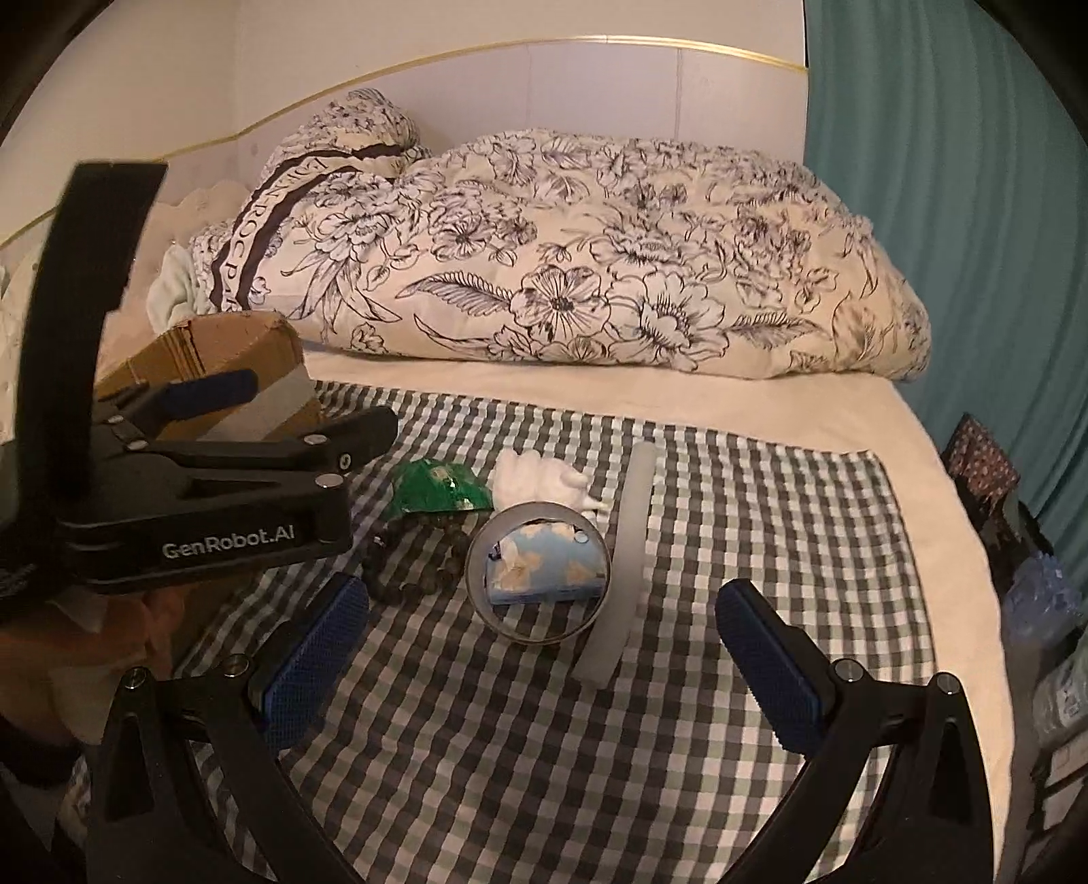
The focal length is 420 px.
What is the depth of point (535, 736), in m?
0.187
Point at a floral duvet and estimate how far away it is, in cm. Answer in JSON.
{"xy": [511, 247], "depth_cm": 43.3}
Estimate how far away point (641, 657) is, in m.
0.221
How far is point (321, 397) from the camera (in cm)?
43.4
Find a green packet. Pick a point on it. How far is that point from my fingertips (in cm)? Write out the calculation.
Where the fingertips would meet: at (546, 573), depth ≈ 12.9 cm
Green packet: at (425, 486), depth ≈ 29.0 cm
Ahead = object depth - fingertip depth = 29.0 - 12.9 = 16.1 cm
Right of the fingertips ≈ -8.4 cm
Down from the fingertips ≈ -1.6 cm
Straight-line distance = sqrt(ahead^2 + right^2 + down^2) = sqrt(16.1^2 + (-8.4)^2 + (-1.6)^2) = 18.2 cm
